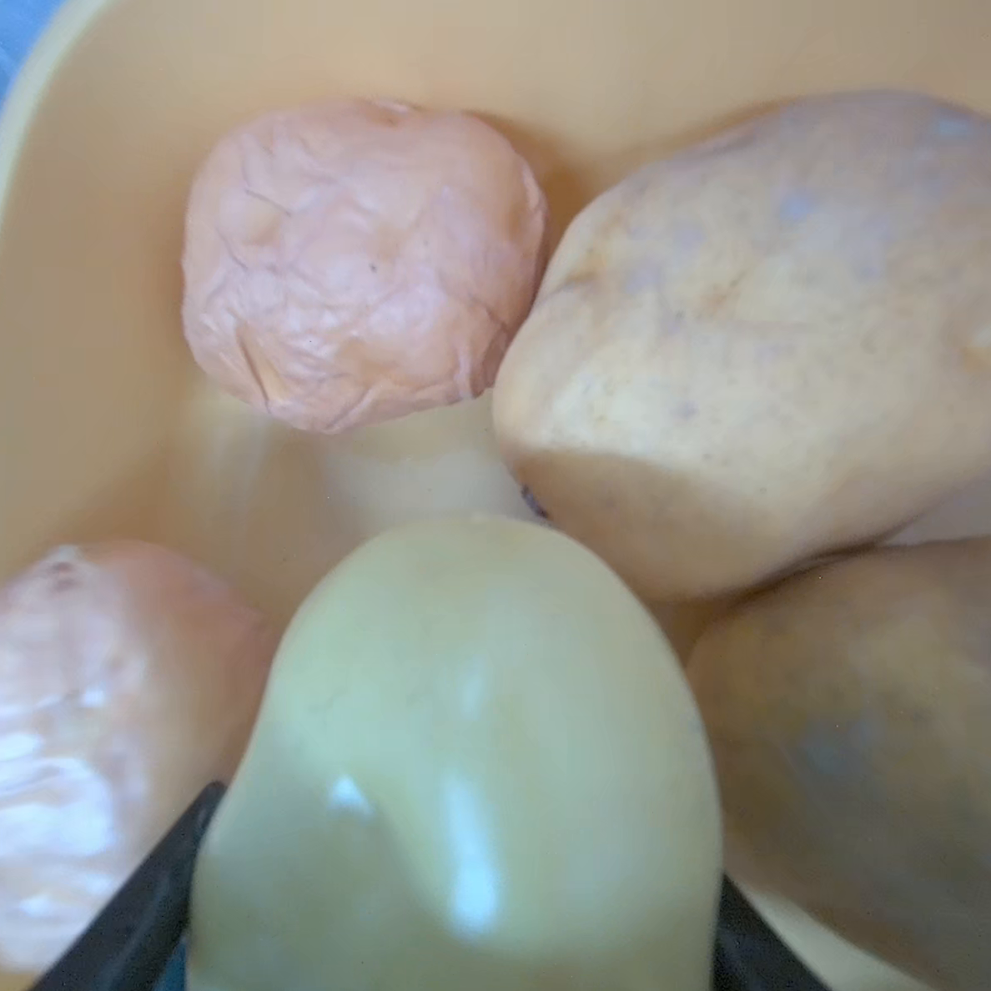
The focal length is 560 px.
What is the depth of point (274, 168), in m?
0.109
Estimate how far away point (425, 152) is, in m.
0.102
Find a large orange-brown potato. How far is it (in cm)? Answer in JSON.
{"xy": [368, 213], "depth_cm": 10.3}
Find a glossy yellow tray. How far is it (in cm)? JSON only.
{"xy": [118, 127], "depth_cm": 11.3}
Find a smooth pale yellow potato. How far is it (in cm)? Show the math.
Location: (796, 342)
Opposite edges: (702, 143), (878, 536)
Apparent size = √((878 − 702)² + (536 − 143)²) = 431 px
Physical size ≈ 6.2 cm
Distance from the camera = focal length × physical size ÷ apparent size = 560 × 6.2 ÷ 431 = 8.1 cm
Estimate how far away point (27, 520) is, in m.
0.120
